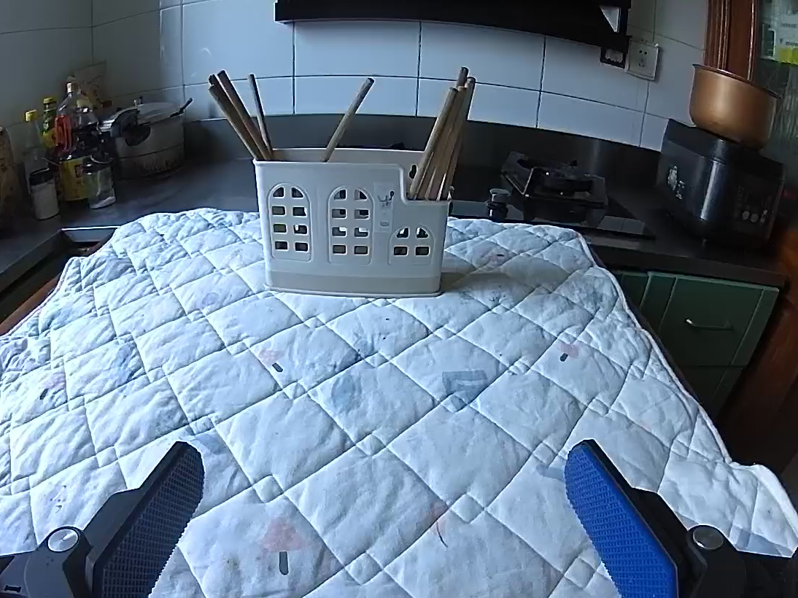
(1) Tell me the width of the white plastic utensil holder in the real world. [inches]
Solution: Approx. 7 in.
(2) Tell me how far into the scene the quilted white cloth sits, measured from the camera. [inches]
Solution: Approx. 8 in.
